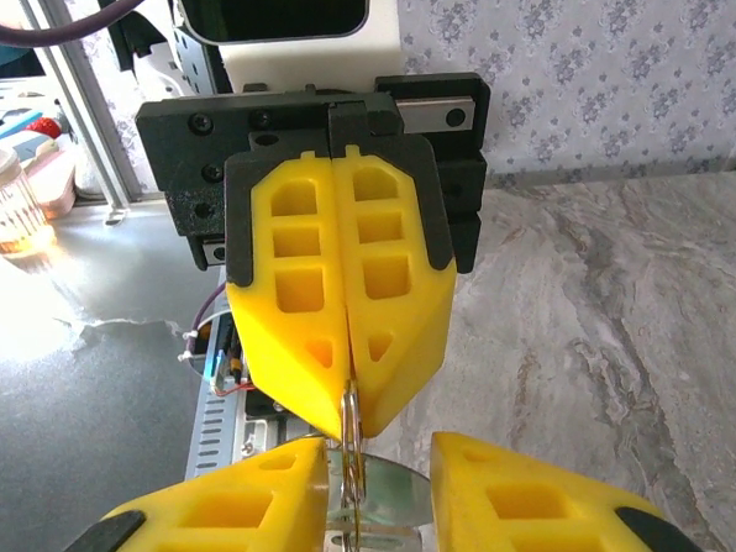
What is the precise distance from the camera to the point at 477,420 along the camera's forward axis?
45.8 cm

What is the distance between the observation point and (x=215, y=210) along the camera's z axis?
151 millimetres

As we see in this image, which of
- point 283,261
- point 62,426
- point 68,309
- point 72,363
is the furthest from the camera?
point 68,309

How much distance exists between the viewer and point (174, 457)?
0.442 meters

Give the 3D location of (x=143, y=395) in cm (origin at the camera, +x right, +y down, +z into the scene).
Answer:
(-22.7, 12.1, 48.9)

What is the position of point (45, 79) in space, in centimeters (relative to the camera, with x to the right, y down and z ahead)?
(-68.4, -41.7, 102.1)

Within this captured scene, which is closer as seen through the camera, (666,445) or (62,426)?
(666,445)

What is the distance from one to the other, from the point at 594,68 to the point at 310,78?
0.671m

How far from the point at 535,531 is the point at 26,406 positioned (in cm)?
56.5

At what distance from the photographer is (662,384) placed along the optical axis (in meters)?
0.479

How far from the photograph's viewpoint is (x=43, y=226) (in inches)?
26.49

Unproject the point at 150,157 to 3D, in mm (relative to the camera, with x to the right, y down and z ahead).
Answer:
(-61, -33, 135)

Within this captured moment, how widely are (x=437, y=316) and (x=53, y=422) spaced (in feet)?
1.652

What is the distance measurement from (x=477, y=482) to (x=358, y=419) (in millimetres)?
28

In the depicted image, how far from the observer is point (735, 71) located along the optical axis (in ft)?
2.318

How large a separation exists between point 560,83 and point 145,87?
556 mm

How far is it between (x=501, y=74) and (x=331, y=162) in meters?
0.644

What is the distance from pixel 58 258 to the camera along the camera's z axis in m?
0.646

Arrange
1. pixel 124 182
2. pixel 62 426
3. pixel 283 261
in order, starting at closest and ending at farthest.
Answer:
pixel 283 261
pixel 62 426
pixel 124 182

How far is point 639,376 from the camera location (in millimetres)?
487

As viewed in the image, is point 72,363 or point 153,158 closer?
point 153,158

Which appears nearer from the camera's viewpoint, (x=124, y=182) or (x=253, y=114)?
(x=253, y=114)

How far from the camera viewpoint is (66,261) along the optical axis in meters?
0.642
